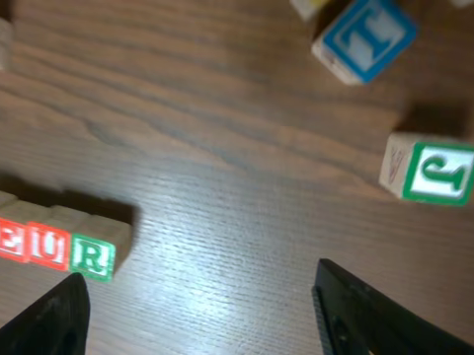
Question: If the red-faced cube located at [48, 232] gets towed away from the middle of the image, which side goes last, right or left?
A. right
B. left
Answer: A

Question: Of the two upright gridlines in a rule-of-thirds overlay, which one, left or right, is closer to the red-faced cube located at [48, 232]?
A. right
B. left
Answer: B

Question: To push the green-faced cube located at [430, 168] away from the gripper, which side of it should your hand go on, right or left, as seen from the camera?
A. right
B. left
Answer: B

Question: Suppose the image is cut down the middle and the two halves trade places. Would the green-faced cube located at [430, 168] then sit in the left-hand half?
A. yes
B. no
Answer: A

